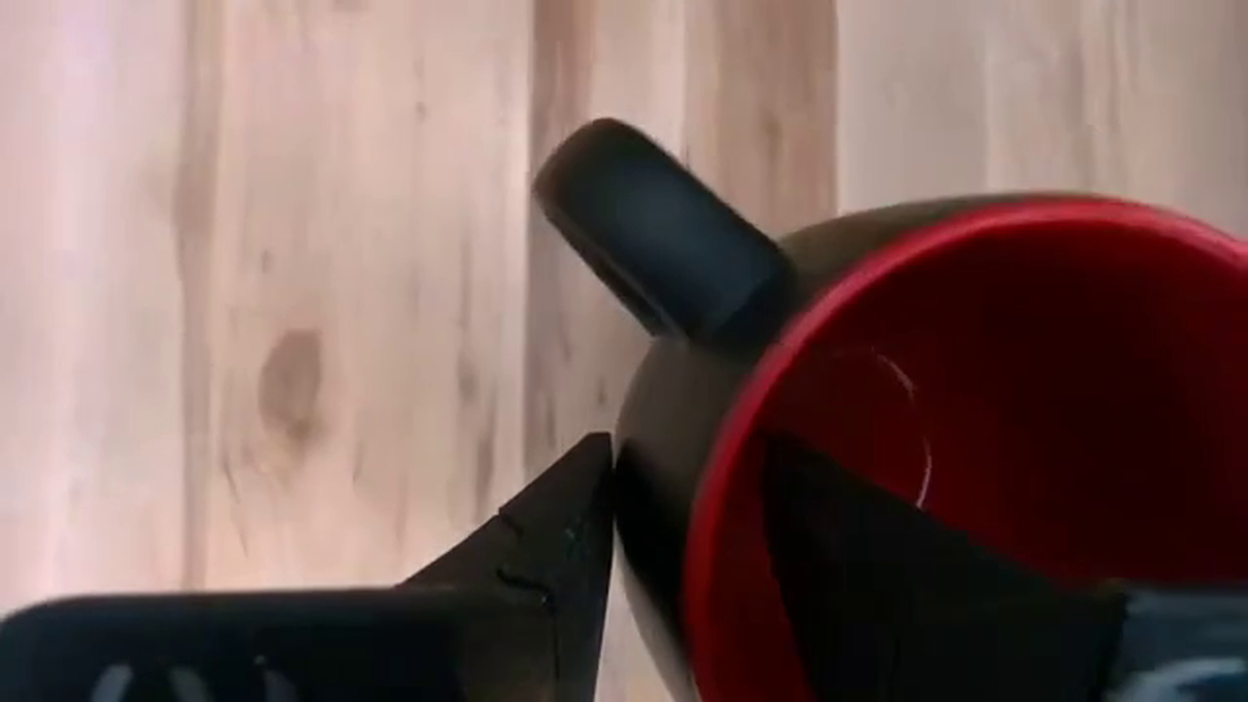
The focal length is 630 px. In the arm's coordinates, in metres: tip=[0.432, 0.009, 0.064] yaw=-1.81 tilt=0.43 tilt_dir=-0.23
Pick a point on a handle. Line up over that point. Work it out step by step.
Handle: pixel (691, 266)
Spot straight below the gripper: (692, 462)
Gap right in the picture ≈ -0.003 m
Gap up in the picture ≈ 0.029 m
Picture right, in the arm's axes = (cos(yaw), sin(yaw)) = (cos(-1.81), sin(-1.81)) = (-0.237, -0.972)
Picture up, in the arm's axes = (-sin(yaw), cos(yaw)) = (0.972, -0.237)
Move = gap right × picture right + gap up × picture up = -0.003 × (-0.237, -0.972) + 0.029 × (0.972, -0.237) = (0.029, -0.004) m
Target = tip + move = (0.432, 0.009) + (0.029, -0.004) = (0.461, 0.005) m
Length of the move = √(0.029² + (-0.004)²) = 0.029 m
Already lined up (within 0.02 m)? 0.029 ≥ 0.02, so no
